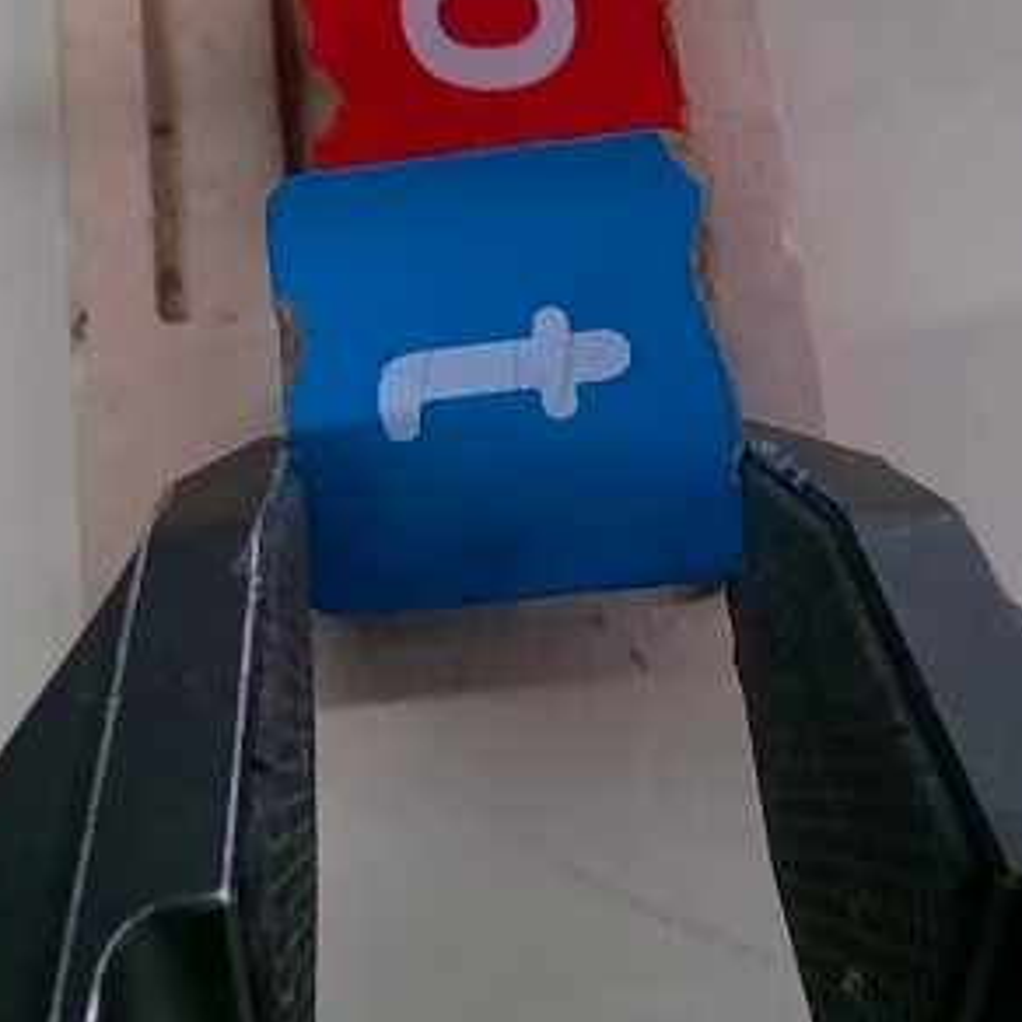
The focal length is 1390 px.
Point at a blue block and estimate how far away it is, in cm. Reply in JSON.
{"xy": [512, 393], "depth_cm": 9.5}
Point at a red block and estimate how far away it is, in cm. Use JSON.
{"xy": [481, 8], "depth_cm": 11.3}
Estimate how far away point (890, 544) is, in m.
0.07
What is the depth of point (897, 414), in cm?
11.4
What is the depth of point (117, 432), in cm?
11.5
